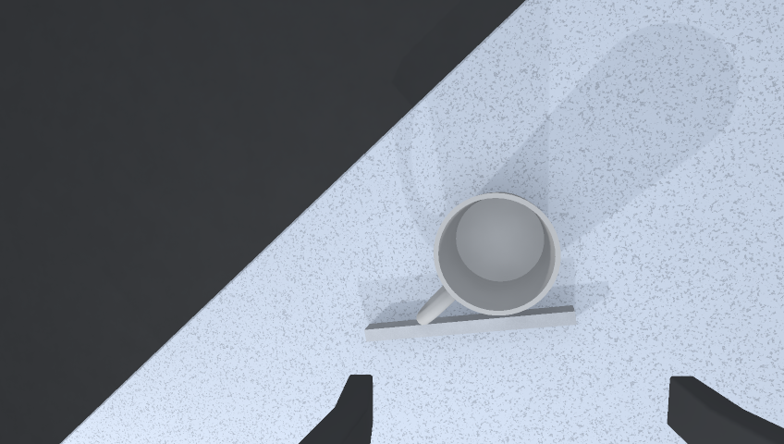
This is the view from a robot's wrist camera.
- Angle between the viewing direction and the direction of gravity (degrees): 16°
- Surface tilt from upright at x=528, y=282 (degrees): 4°
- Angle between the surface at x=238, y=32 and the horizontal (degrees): 0°
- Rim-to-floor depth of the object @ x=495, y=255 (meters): 0.06 metres
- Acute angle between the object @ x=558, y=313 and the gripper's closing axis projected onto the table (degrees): 10°
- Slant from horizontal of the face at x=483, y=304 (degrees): 85°
